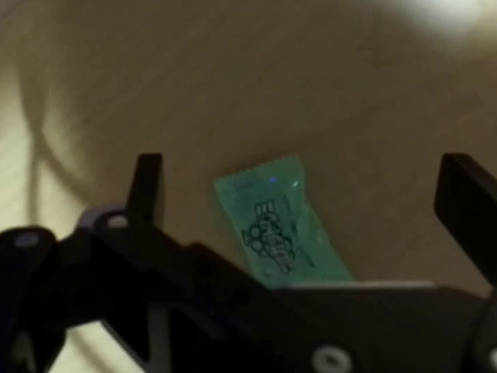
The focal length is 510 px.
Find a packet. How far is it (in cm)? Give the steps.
Pixel: (278, 228)
Endpoints: (242, 248), (315, 215)
Size in the image = sqrt((315 - 242)^2 + (248 - 215)^2) = 80 px
Real size ≈ 3.2 cm
Depth = focal length * real size / size in the image = 510 * 3.2 / 80 = 20.4 cm
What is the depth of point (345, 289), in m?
0.10
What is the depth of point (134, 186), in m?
0.13
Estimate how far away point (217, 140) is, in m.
0.21
